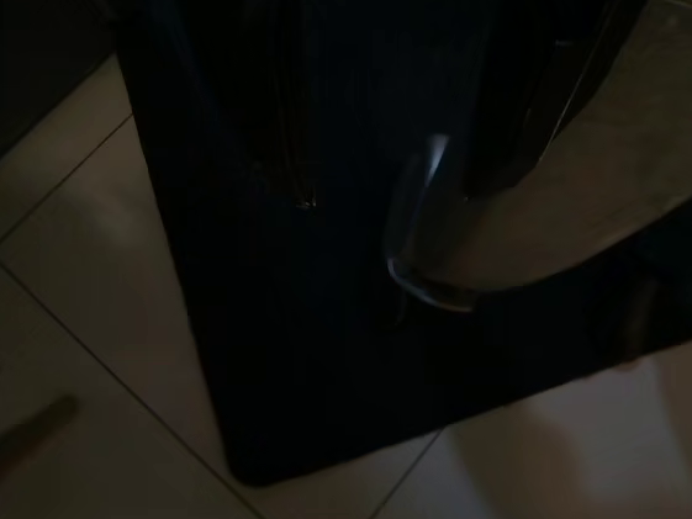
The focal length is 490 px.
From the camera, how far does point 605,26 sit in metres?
0.066

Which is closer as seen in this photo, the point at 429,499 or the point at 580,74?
the point at 580,74

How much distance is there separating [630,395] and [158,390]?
579 millimetres

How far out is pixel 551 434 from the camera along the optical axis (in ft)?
1.922

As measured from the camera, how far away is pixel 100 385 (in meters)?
0.616

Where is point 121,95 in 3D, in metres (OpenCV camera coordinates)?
(-0.319, -0.233, 0.688)

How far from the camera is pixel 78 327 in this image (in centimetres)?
63.4

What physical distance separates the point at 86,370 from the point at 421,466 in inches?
17.12

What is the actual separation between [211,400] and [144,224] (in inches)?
9.75

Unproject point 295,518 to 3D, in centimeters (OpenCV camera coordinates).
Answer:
(-6.0, 30.5, 57.4)

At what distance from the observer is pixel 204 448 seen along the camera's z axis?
596 millimetres

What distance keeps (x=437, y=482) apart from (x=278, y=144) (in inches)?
22.60

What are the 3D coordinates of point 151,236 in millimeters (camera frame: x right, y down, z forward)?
(-260, -31, 651)

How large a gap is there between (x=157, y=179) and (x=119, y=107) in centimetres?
12.3

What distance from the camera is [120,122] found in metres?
0.681

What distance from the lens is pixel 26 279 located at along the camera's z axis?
65.5 cm

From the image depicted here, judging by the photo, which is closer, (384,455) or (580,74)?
(580,74)

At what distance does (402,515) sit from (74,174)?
61.8cm

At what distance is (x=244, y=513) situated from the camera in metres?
0.580

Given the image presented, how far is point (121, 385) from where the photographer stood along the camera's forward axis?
616 mm

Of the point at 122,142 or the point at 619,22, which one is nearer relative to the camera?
the point at 619,22
